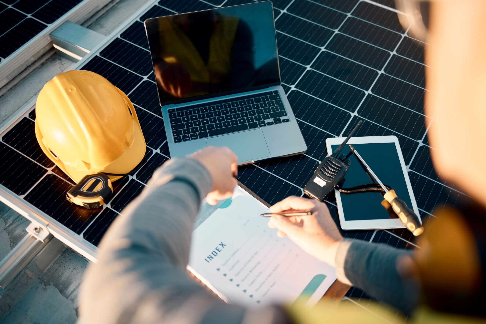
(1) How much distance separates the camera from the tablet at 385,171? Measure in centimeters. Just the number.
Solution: 99.3
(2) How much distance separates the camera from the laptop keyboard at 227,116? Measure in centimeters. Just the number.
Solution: 103.6
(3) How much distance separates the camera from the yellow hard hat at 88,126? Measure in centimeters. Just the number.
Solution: 86.1
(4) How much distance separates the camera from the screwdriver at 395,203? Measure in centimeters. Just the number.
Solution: 92.6
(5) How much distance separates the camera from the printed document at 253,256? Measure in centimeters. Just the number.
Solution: 88.3
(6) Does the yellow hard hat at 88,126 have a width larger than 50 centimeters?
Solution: No.
